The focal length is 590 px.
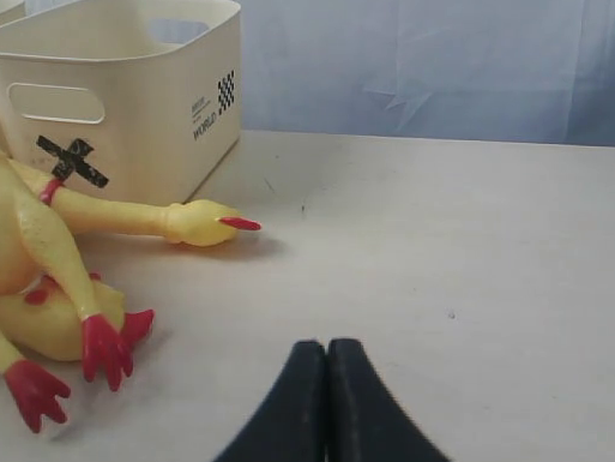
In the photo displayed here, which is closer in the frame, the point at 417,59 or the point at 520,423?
the point at 520,423

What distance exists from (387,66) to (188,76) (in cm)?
33.7

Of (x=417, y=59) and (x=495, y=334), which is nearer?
(x=495, y=334)

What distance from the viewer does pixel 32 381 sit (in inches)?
12.79

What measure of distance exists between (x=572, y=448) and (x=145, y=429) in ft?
0.79

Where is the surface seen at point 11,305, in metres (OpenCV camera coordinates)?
(-0.181, 0.045, 0.372)

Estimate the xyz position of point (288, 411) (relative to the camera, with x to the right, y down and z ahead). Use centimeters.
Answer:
(-0.3, 2.7, 8.8)

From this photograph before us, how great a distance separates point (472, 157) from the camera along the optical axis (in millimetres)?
639

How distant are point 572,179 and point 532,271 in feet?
0.59

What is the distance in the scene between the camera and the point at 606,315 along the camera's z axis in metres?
0.42

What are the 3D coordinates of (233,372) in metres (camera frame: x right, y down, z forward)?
(-0.047, 0.090, 0.380)

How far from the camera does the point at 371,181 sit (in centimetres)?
59.7

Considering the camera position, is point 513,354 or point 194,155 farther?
point 194,155

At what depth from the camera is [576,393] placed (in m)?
0.36

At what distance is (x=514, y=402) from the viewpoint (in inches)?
13.92

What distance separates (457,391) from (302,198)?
0.26 m

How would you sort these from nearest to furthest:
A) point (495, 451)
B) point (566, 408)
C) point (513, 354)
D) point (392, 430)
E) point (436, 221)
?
point (392, 430) < point (495, 451) < point (566, 408) < point (513, 354) < point (436, 221)

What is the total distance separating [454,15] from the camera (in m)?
0.72

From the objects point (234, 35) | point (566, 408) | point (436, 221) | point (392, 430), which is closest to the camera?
point (392, 430)

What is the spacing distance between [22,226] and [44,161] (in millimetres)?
175

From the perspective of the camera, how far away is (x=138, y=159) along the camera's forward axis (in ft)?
1.66

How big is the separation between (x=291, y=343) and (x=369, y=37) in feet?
1.59

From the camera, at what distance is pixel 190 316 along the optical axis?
16.78 inches
